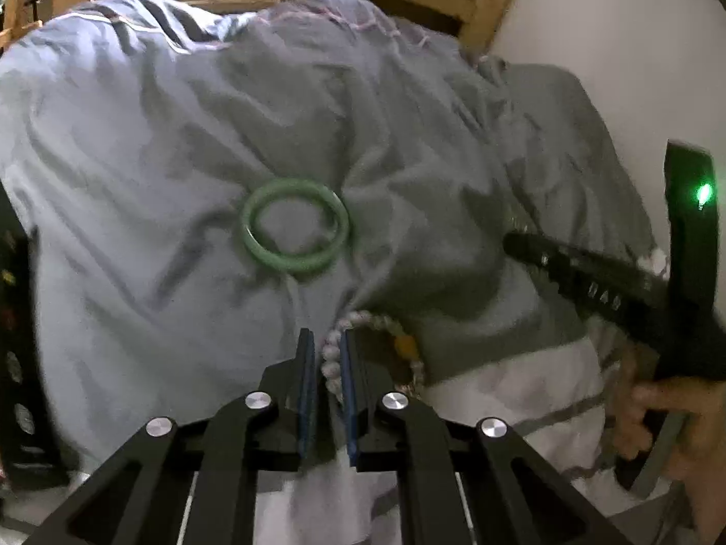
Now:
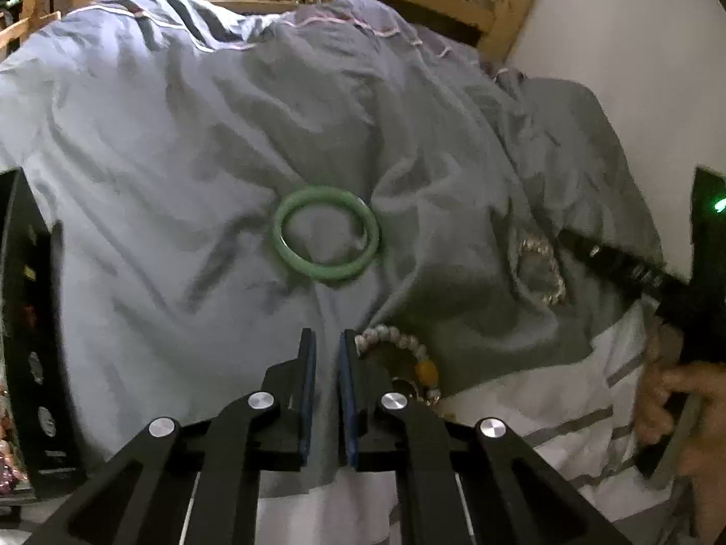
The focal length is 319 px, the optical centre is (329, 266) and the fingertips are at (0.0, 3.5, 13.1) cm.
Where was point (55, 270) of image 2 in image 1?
[32, 274]
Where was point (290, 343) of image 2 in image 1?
[259, 335]
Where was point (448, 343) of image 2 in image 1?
[428, 330]
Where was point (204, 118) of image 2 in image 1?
[177, 119]
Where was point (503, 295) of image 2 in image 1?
[483, 280]
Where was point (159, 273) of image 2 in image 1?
[129, 271]
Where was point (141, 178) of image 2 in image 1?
[113, 181]
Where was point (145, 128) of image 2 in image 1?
[119, 132]
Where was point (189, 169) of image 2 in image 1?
[161, 169]
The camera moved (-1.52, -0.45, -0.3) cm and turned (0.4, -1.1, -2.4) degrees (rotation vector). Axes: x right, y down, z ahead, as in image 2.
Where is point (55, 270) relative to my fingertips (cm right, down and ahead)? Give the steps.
Same point in image 1: (32, 274)
Lens distortion: too large to triangulate
Estimated depth ≈ 13.5 cm
Right of the camera ≈ -16.1 cm
Down from the camera ≈ 0.3 cm
Offset = (right, down, depth) − fingertips = (-16.1, 0.3, 13.5) − (0.0, 3.5, 13.1) = (-16.1, -3.2, 0.4) cm
Between the fingers? no
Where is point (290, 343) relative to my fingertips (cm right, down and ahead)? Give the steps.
Same point in image 1: (259, 335)
Lens distortion: small
Without the rotation = (259, 335) rotated by (-0.4, 1.1, 2.4) degrees = (262, 334)
Parallax in x = 262 − 290 = -28 px
Pixels from centre = 262 − 329 = -67 px
Depth = (focal length × move right − pixels from centre × move ahead) ÷ parallax = (319 × (-1.52) − (-67) × (-0.3)) ÷ (-28) = (-484.88 − 20.1) ÷ (-28) = -504.98 ÷ (-28) = 18.0 cm
Right of the camera = (x − centre x) × depth ÷ focal length = (290 − 329) × 18.0 ÷ 319 = -2.2 cm
Down from the camera = (y − centre y) × depth ÷ focal length = (343 − 266) × 18.0 ÷ 319 = 4.3 cm
Offset = (right, down, depth) − fingertips = (-2.2, 4.3, 18.0) − (0.0, 3.5, 13.1) = (-2.2, 0.8, 4.9) cm
Between the fingers? no
